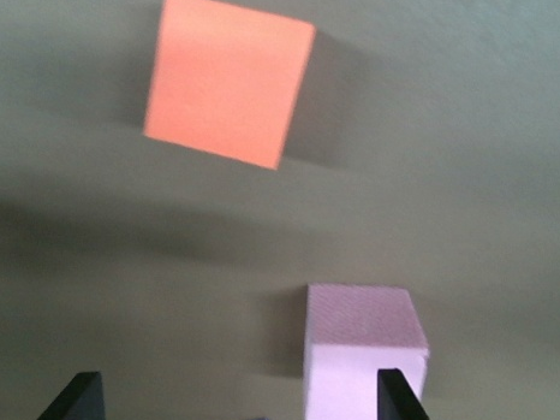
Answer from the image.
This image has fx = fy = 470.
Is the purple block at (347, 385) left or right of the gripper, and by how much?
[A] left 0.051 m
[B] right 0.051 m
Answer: B
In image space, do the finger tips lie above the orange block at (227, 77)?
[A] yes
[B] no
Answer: B
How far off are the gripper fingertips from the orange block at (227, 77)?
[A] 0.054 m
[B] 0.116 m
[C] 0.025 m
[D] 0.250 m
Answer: B
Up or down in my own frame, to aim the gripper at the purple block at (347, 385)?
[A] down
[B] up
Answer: A
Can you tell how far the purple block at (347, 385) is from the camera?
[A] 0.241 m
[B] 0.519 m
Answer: A
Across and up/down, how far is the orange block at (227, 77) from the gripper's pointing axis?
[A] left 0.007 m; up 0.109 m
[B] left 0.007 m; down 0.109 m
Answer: A
